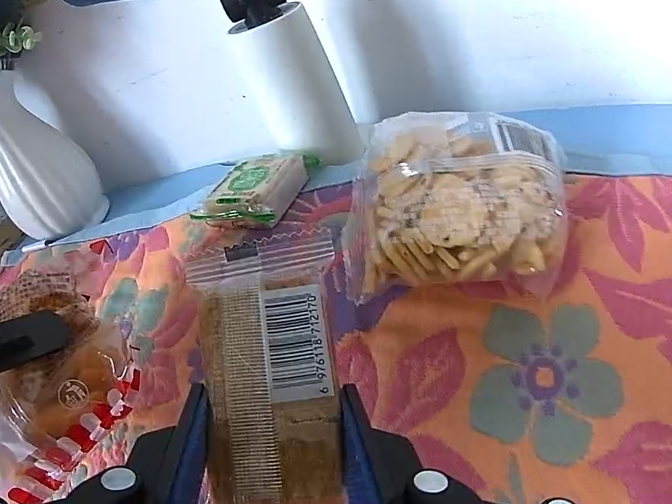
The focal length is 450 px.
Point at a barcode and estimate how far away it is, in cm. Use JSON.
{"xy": [293, 314], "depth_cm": 11.6}
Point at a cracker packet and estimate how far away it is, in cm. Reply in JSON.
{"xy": [273, 491], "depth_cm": 10.9}
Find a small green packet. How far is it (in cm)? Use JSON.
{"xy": [253, 196], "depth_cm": 22.4}
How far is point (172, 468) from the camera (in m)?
0.083
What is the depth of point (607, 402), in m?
0.116
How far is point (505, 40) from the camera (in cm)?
22.1
